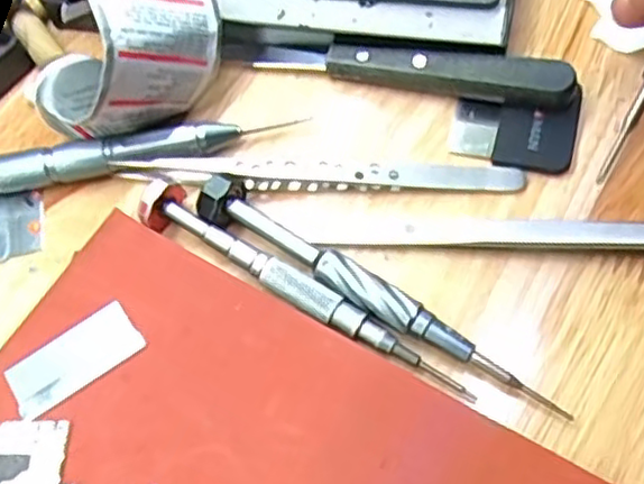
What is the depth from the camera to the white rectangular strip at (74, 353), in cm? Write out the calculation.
Edges: (15, 398), (131, 322)
Actual span across the view ≈ 4.1 cm
Apparent span = sqrt((131 - 15)^2 + (398 - 322)^2) = 139 px
Focal length ≈ 740 px
Distance = focal length * actual span / apparent span = 740 * 4.1 / 139 = 21.8 cm
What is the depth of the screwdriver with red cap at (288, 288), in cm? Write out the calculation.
Edges: (138, 211), (476, 399)
Actual span across the view ≈ 11.6 cm
Apparent span = sqrt((476 - 138)^2 + (399 - 211)^2) = 387 px
Distance = focal length * actual span / apparent span = 740 * 11.6 / 387 = 22.2 cm
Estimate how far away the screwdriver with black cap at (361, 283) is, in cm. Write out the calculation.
Edges: (197, 198), (571, 415)
Actual span across the view ≈ 12.9 cm
Apparent span = sqrt((571 - 197)^2 + (415 - 198)^2) = 432 px
Distance = focal length * actual span / apparent span = 740 * 12.9 / 432 = 22.1 cm
